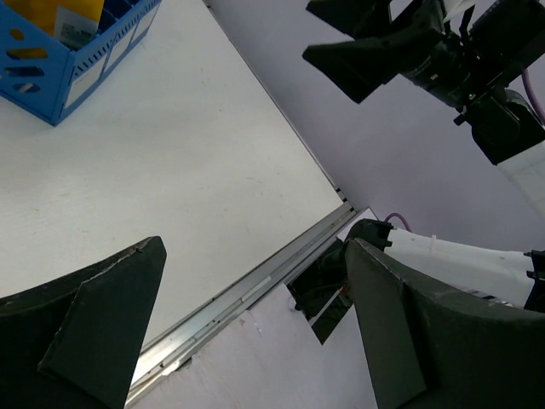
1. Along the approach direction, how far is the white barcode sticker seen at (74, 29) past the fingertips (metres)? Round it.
0.33 m.
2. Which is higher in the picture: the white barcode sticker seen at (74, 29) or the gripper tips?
The white barcode sticker seen at (74, 29).
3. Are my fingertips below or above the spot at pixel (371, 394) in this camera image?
Above.
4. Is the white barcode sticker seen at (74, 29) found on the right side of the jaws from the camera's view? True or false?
False.
